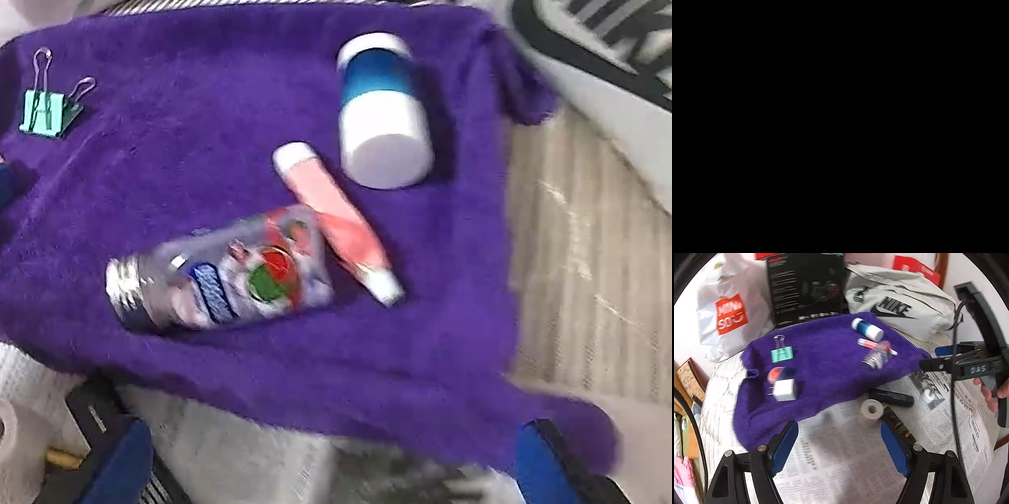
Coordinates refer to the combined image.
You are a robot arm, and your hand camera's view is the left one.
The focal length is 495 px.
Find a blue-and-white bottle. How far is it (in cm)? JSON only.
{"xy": [382, 111], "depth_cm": 19.3}
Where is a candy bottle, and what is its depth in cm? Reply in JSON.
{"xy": [227, 281], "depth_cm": 16.9}
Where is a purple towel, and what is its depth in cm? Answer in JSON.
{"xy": [227, 111], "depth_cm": 25.1}
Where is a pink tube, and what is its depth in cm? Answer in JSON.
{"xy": [336, 215], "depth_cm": 19.7}
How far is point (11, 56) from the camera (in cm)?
27.5
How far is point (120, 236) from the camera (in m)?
0.218
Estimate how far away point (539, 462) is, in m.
0.095
